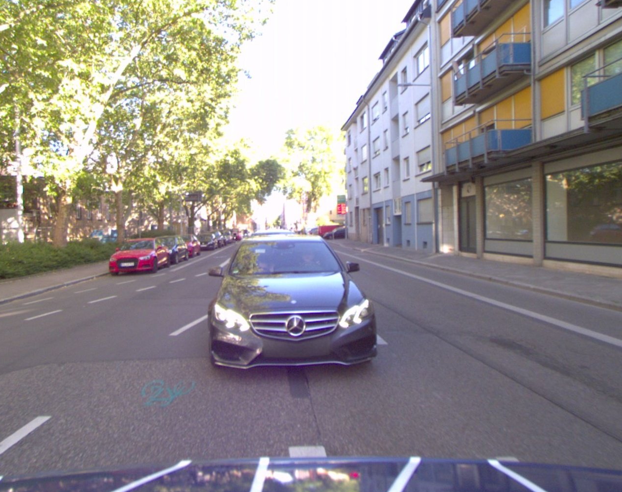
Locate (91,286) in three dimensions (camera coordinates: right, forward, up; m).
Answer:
(-7.53, 14.44, -1.37)

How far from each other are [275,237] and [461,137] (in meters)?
12.1

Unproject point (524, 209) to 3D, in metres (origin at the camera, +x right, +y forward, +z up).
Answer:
(8.51, 19.10, 1.53)

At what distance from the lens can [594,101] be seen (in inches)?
413

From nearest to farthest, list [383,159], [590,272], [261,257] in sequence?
[261,257]
[590,272]
[383,159]

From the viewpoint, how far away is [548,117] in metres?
14.6

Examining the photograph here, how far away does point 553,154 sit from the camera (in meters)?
13.9

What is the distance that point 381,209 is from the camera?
3664 cm

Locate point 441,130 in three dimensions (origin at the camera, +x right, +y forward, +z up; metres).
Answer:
(6.31, 22.88, 5.76)

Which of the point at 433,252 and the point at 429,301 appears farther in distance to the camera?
the point at 433,252

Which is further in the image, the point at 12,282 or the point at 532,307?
the point at 12,282

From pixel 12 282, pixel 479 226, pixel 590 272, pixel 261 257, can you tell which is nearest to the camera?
pixel 261 257

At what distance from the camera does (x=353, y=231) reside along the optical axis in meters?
47.6

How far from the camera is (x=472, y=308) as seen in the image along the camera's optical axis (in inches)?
380

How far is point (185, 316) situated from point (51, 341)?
248cm

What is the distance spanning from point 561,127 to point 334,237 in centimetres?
3924

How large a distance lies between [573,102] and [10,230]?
44.3 m

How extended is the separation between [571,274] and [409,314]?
7.46 meters

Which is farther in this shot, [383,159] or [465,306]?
[383,159]

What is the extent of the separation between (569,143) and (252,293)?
10424mm

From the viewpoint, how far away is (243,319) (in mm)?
4394

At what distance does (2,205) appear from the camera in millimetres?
43051

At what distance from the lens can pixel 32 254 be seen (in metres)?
16.8
